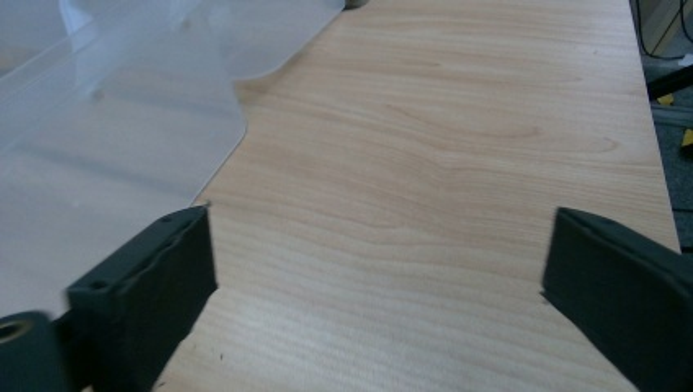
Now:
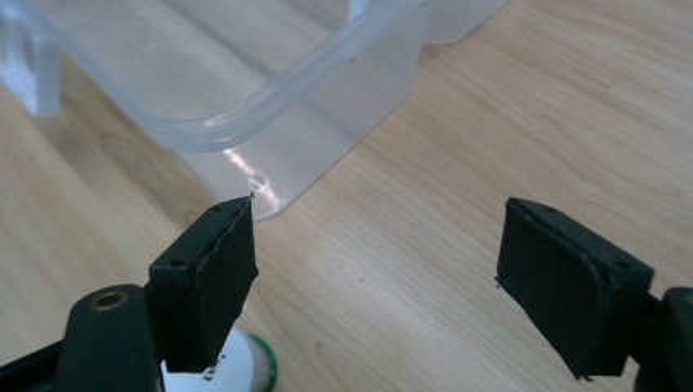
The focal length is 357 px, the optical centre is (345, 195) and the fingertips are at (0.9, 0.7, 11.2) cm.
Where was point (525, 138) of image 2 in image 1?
[374, 132]
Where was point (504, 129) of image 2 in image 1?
[351, 132]
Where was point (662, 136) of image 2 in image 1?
[501, 88]
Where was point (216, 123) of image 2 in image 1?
out of view
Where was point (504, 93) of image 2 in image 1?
[343, 101]
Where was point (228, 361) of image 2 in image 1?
out of view
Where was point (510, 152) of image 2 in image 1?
[363, 151]
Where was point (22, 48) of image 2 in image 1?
out of view
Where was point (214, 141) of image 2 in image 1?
out of view
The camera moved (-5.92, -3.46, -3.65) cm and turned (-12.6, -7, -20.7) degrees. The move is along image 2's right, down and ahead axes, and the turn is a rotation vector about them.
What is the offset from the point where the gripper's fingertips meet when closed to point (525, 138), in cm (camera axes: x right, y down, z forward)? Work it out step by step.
In image 1: (374, 132)
Lens distortion: small
Corrected for the turn = (374, 132) rotated by (12.6, 7, 20.7) degrees = (458, 70)
Shift in y = 70 - 138 = -68 px
Pixels from centre = 70 - 195 = -125 px
Depth = (focal length * move down - pixels from centre * move ahead) / shift = (357 * (-3.46) - (-125) * (-3.65)) / (-68) = (-1235.22 - 456.25) / (-68) = -1691.47 / (-68) = 24.9 cm
Right of the camera = (x - centre x) * depth / focal length = (525 - 345) * 24.9 / 357 = 12.6 cm
Down from the camera = (y - centre y) * depth / focal length = (138 - 195) * 24.9 / 357 = -4.0 cm
From the fingertips = (right, down, depth) - fingertips = (12.6, -4.0, 24.9) - (0.9, 0.7, 11.2) = (11.7, -4.7, 13.7) cm
Would the fingertips close on that exact spot? no
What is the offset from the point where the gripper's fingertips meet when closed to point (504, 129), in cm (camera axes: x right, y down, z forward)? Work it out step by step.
In image 1: (351, 132)
Lens distortion: small
Corrected for the turn = (351, 132) rotated by (12.6, 7, 20.7) degrees = (435, 62)
Shift in x = 435 - 504 = -69 px
Pixels from centre = 435 - 345 = 90 px
Depth = (focal length * move right - pixels from centre * move ahead) / shift = (357 * (-5.92) - 90 * (-3.65)) / (-69) = (-2113.44 - (-328.5)) / (-69) = -1784.94 / (-69) = 25.9 cm
Right of the camera = (x - centre x) * depth / focal length = (504 - 345) * 25.9 / 357 = 11.5 cm
Down from the camera = (y - centre y) * depth / focal length = (129 - 195) * 25.9 / 357 = -4.8 cm
From the fingertips = (right, down, depth) - fingertips = (11.5, -4.8, 25.9) - (0.9, 0.7, 11.2) = (10.6, -5.5, 14.7) cm
Would the fingertips close on that exact spot? no
